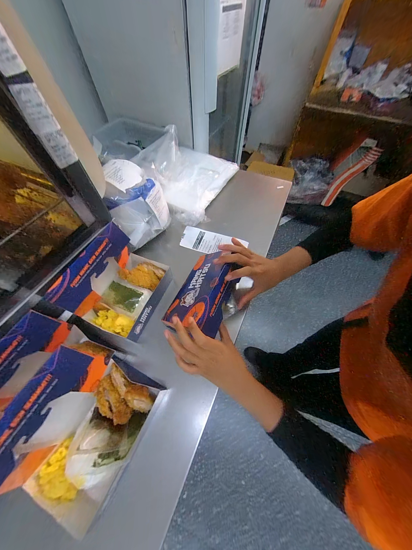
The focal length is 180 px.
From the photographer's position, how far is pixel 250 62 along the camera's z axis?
89.7 centimetres

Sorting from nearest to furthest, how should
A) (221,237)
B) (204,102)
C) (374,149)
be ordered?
(221,237) → (204,102) → (374,149)

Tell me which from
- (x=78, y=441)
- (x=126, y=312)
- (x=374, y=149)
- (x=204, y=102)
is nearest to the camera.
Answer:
(x=78, y=441)

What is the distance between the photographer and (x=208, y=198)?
0.583 meters

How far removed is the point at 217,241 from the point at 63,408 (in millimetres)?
475

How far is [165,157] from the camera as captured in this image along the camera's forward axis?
1.855ft

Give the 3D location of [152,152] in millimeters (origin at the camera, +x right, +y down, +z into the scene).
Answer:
(-171, -391, 563)

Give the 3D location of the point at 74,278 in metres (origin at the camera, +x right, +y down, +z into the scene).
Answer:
(-0.223, 0.006, 0.298)

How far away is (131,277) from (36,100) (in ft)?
0.929

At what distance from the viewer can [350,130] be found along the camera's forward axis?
136.1 cm

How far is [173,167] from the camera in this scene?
1.911 feet

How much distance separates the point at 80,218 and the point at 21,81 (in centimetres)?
16.5

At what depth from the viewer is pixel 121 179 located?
1.366ft

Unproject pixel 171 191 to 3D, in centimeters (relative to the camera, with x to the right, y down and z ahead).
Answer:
(-11.1, -26.8, 56.5)

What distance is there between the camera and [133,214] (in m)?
0.426

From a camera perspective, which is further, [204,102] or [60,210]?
[204,102]

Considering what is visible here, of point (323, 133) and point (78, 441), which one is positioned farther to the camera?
point (323, 133)

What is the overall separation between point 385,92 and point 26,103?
1.907 m

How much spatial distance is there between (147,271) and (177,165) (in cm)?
40.1

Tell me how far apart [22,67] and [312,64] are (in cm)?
230.0

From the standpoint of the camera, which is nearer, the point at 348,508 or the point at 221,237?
the point at 348,508

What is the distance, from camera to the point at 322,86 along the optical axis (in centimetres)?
128.0

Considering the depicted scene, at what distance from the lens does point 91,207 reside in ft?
1.031
